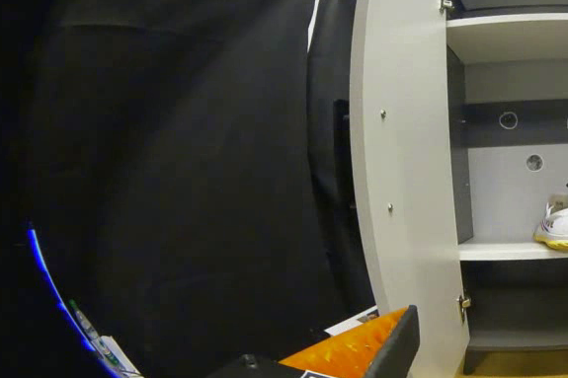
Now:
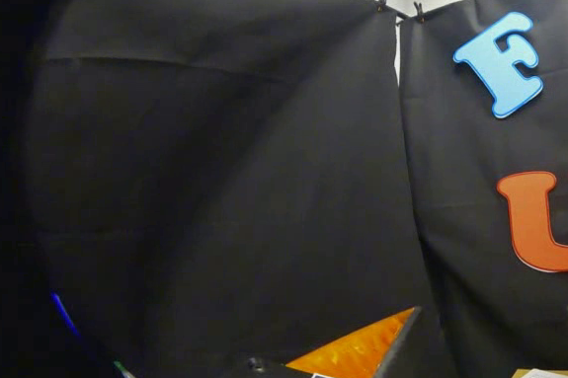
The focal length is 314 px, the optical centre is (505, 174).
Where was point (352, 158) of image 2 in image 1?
[262, 107]
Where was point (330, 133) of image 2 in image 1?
[248, 86]
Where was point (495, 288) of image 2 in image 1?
hidden
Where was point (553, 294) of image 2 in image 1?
hidden
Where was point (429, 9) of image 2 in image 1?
out of view
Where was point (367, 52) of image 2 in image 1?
[289, 18]
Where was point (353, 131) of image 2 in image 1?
[266, 85]
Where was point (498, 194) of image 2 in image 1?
hidden
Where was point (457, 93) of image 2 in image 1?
hidden
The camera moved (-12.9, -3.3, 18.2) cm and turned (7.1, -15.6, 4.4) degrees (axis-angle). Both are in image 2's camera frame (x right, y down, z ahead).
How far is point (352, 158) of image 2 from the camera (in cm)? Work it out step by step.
In image 1: (262, 107)
Lens distortion: too large to triangulate
Depth by eye ≈ 71.6 cm
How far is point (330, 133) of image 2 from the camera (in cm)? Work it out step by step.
In image 1: (248, 86)
Lens distortion: too large to triangulate
Depth by eye ≈ 66.5 cm
